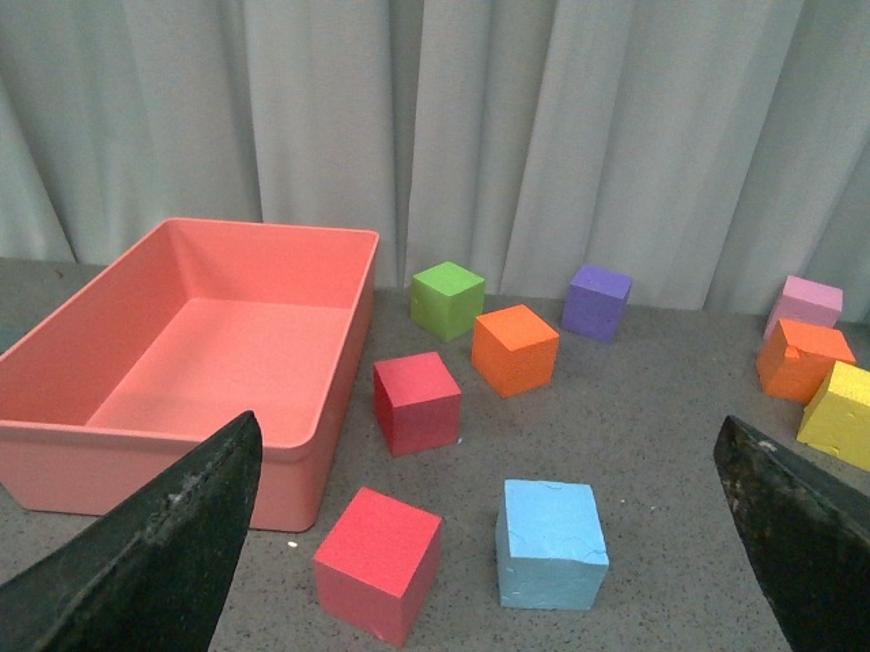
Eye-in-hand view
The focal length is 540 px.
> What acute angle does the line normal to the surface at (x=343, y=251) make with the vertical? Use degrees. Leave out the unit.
90
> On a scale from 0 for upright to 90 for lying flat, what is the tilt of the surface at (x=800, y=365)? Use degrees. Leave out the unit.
3
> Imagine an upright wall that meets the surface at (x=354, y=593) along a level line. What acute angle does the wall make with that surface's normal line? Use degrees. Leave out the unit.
90
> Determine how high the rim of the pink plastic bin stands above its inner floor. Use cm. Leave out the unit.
10.0
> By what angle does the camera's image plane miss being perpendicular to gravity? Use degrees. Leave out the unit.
57
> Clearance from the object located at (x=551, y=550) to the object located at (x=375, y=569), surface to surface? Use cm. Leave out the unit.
3.9
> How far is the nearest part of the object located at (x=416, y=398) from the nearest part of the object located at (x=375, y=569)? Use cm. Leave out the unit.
8.6
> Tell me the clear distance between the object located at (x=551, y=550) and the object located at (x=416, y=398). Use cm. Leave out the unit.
9.5
